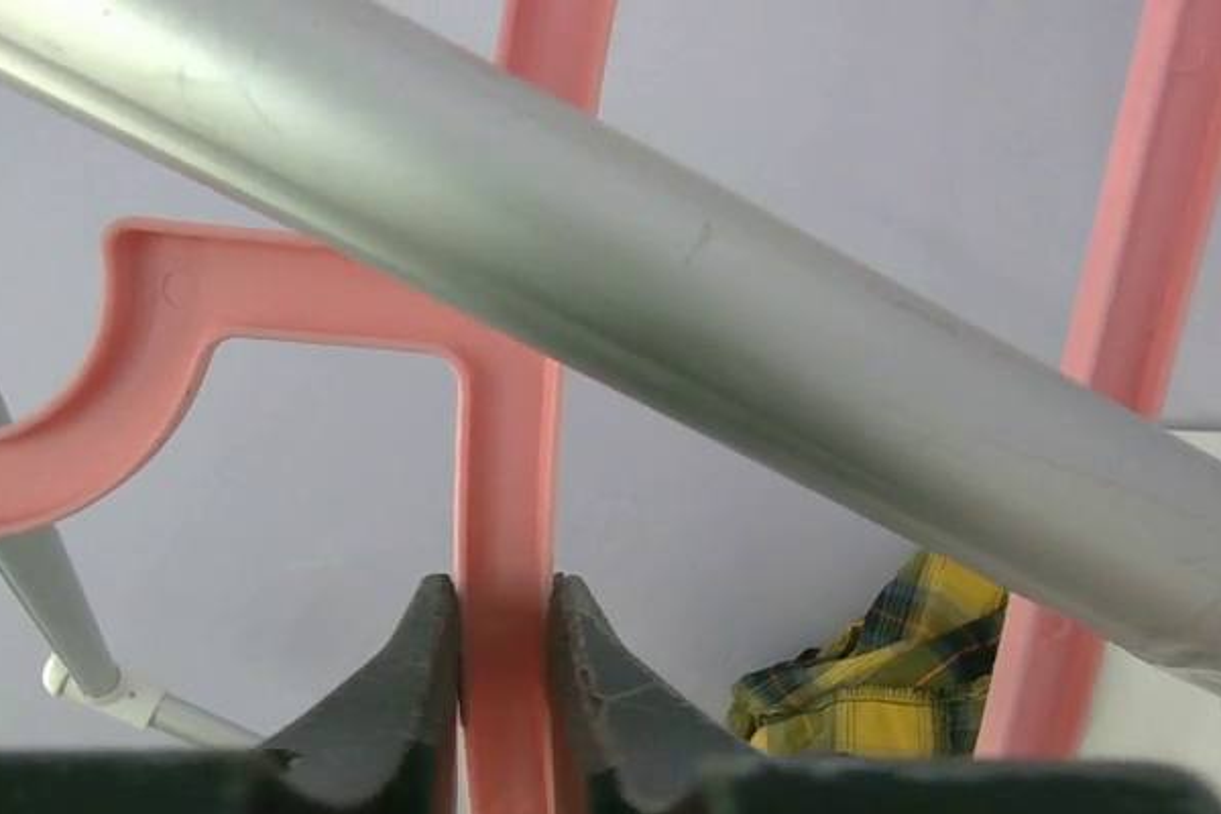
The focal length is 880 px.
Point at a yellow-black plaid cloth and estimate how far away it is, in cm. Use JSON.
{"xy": [880, 692], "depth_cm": 53.0}
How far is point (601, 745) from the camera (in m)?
0.079
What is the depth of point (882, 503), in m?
0.091
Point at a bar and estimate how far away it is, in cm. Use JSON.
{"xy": [316, 106], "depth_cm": 7.8}
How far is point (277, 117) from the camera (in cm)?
7.9
